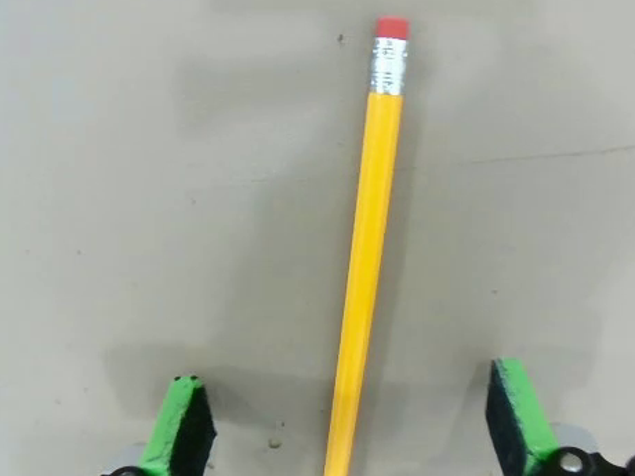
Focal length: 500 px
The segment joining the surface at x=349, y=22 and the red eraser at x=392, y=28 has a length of 1cm.
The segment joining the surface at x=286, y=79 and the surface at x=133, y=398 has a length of 11cm.
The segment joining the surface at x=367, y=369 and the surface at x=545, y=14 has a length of 11cm.
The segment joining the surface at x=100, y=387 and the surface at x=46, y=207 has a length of 6cm.
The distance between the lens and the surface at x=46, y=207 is 12cm.
